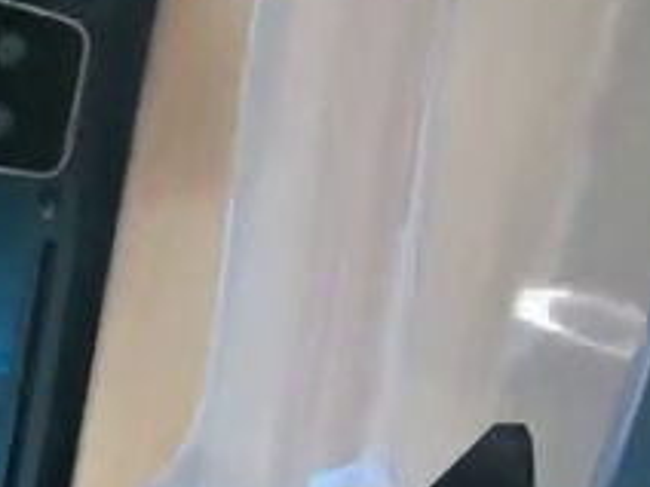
(1) Estimate how far from the lens point (439, 179) is. (in cm)
Solution: 22.6 cm
(2) What's the depth to point (121, 390), in cm?
Solution: 27.9 cm
(3) Give me the depth of point (510, 136). (in cm)
Solution: 21.6 cm
(4) Give the depth of point (323, 451) relative to the camera. (in cm)
Solution: 23.9 cm
(5) what is distance of point (430, 353) to the camera
(in cm)
Solution: 22.4 cm
(6) Estimate the camera's range to point (455, 212). (in cm)
Solution: 22.3 cm
